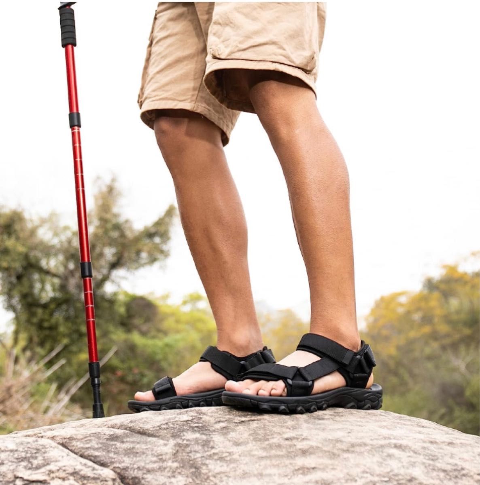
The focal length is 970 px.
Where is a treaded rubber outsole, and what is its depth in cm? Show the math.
Location: (310, 401)
Endpoints: (224, 402), (382, 398)
Size in the image = sqrt((382 - 224)^2 + (402 - 398)^2) = 158 px
True size ≈ 25.4 cm
Distance from the camera = focal length * true size / size in the image = 970 * 25.4 / 158 = 155.9 cm
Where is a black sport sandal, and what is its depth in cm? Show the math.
Location: (307, 376)
Endpoints: (221, 395), (371, 369)
Size in the image = sqrt((371 - 221)^2 + (395 - 369)^2) = 152 px
True size ≈ 25.0 cm
Distance from the camera = focal length * true size / size in the image = 970 * 25.0 / 152 = 159.5 cm
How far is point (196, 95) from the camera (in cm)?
180.1
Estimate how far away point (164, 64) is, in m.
1.83
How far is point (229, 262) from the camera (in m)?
1.81
